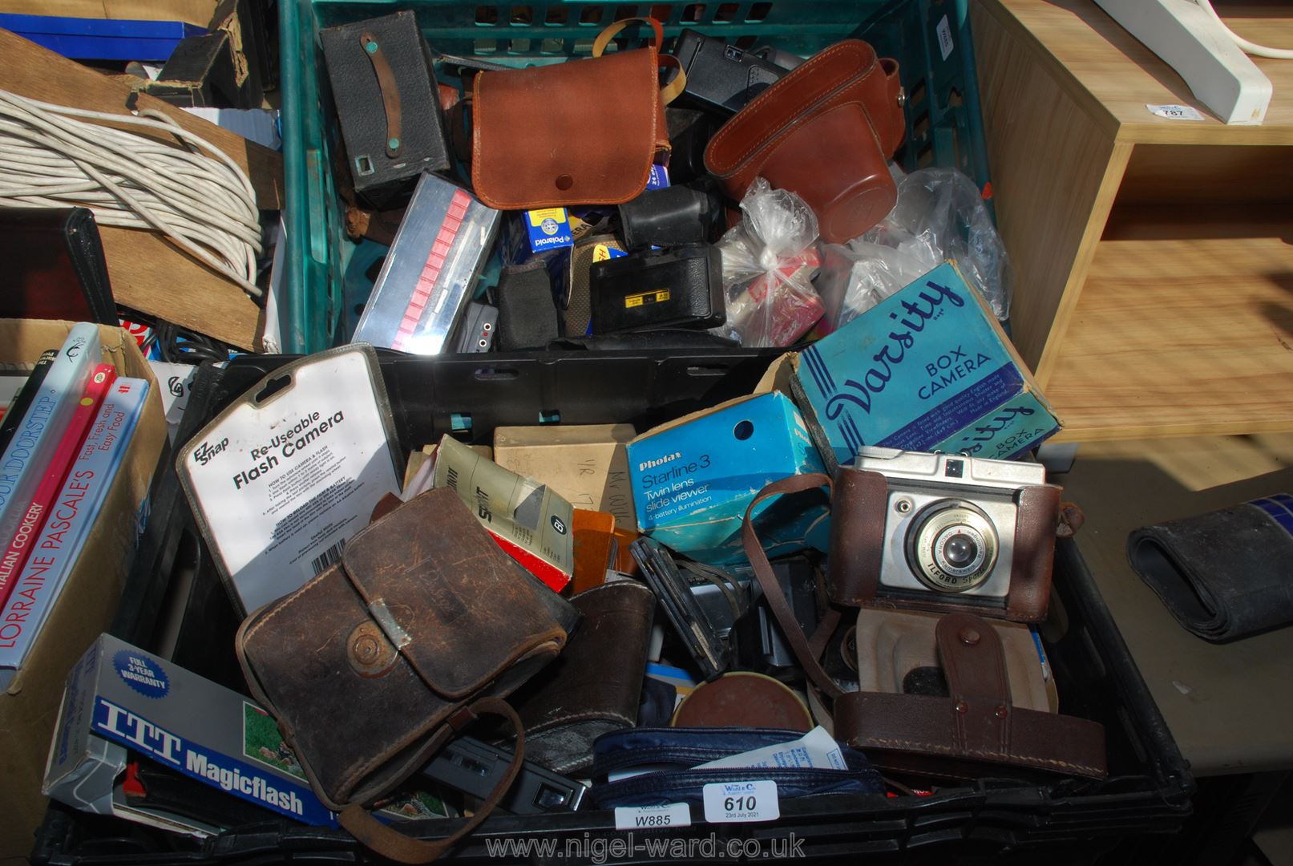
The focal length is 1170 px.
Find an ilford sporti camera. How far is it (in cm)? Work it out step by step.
Location: (944, 532)
Edges: (833, 523), (1052, 546)
Size in pixels = √((1052 - 833)² + (546 - 523)²) = 220 px
Physical size ≈ 12.6 cm
Distance = focal length × physical size / size in pixels = 1170 × 12.6 / 220 = 67.0 cm
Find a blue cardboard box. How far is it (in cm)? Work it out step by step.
Location: (922, 379)
Edges: (793, 376), (1036, 384)
Size in pixels = √((1036 - 793)² + (384 - 376)²) = 243 px
Physical size ≈ 14.7 cm
Distance = focal length × physical size / size in pixels = 1170 × 14.7 / 243 = 70.8 cm
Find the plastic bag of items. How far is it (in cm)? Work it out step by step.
Location: (919, 248)
Edges: (818, 287), (991, 220)
Size in pixels = √((991 - 818)² + (287 - 220)²) = 186 px
Physical size ≈ 13.2 cm
Distance = focal length × physical size / size in pixels = 1170 × 13.2 / 186 = 83.0 cm
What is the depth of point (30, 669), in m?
0.60
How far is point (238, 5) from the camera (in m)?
0.99
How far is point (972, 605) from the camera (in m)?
0.68
